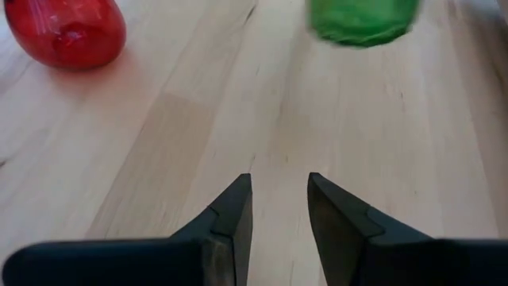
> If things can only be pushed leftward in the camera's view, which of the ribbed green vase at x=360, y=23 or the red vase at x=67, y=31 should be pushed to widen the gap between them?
the red vase
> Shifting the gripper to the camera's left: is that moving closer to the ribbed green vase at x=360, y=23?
no
